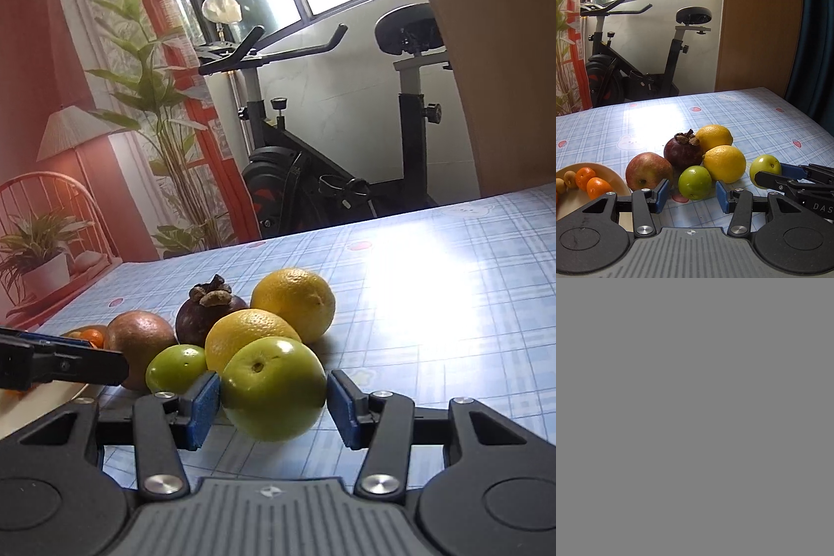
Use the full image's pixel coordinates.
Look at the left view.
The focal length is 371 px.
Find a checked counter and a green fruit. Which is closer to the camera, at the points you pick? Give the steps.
Checked counter: at (497, 307), depth ~ 21.8 cm
Green fruit: at (272, 389), depth ~ 12.8 cm
Depths: 12.8 < 21.8
Answer: green fruit
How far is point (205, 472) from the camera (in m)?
0.186
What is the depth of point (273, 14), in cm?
134.1
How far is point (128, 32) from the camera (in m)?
0.910
